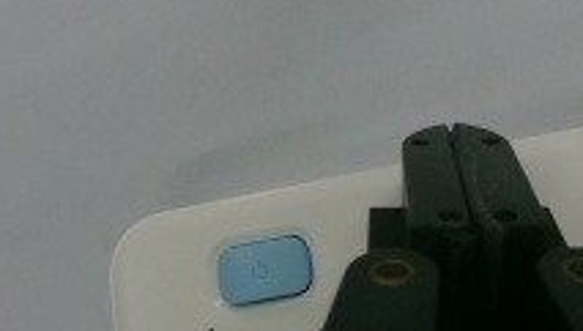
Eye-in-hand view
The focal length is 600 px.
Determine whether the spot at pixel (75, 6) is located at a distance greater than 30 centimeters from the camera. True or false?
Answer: False
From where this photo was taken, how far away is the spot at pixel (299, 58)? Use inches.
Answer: 6.2 inches
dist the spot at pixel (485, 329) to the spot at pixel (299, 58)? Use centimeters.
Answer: 9.8 centimeters
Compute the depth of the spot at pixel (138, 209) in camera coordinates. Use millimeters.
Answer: 162 millimeters
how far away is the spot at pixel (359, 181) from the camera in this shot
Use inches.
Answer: 4.7 inches
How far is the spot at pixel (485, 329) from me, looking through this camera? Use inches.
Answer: 3.0 inches
